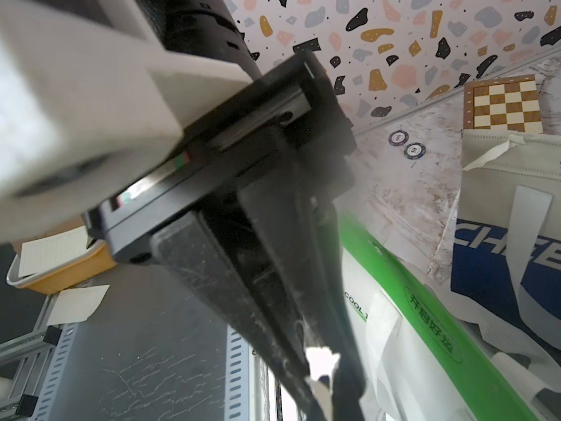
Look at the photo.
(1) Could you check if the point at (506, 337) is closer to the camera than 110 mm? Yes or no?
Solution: no
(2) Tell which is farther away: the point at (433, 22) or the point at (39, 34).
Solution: the point at (433, 22)
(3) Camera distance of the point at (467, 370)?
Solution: approx. 164 mm
